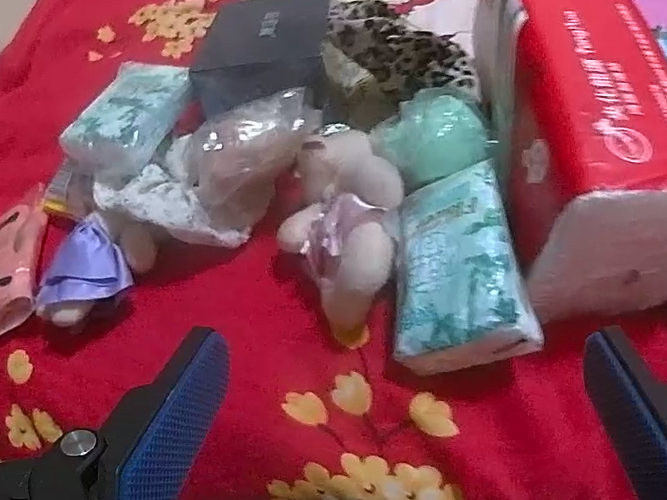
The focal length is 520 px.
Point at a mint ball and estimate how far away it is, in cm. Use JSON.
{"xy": [435, 138], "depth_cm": 21.8}
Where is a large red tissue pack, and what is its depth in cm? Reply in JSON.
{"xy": [582, 130], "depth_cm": 17.0}
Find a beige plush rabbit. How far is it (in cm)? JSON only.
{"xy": [342, 223], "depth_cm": 20.0}
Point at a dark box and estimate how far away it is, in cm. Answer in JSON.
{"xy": [266, 46], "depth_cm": 25.6}
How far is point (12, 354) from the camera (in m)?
0.20
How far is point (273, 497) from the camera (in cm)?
18.0
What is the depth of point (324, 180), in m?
0.24
